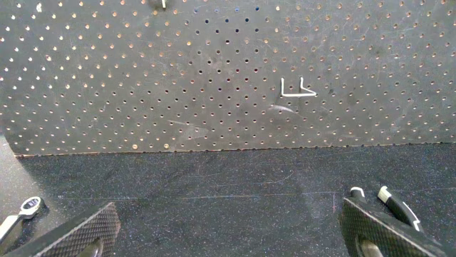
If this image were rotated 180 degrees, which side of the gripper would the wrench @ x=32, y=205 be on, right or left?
right

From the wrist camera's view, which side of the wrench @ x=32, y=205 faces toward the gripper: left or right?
right

